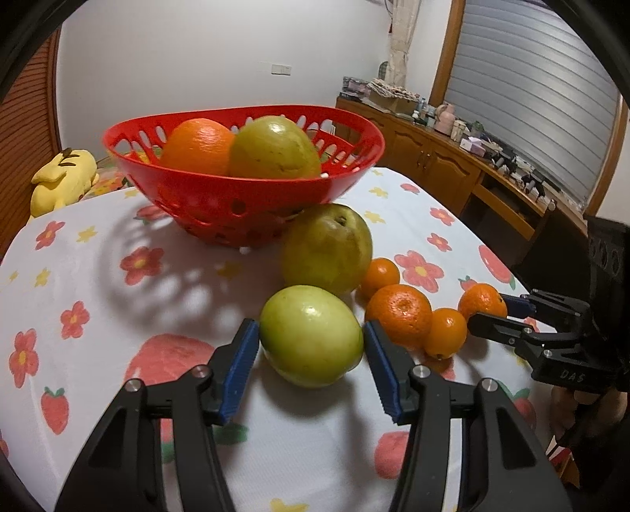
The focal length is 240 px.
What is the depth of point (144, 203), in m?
0.228
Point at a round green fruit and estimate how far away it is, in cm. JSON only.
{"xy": [270, 146], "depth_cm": 12.6}
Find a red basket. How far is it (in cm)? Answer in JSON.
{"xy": [235, 212], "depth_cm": 13.3}
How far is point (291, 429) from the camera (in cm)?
10.9
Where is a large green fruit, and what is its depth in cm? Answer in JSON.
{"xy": [311, 336], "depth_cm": 10.3}
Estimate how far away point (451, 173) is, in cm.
118.8
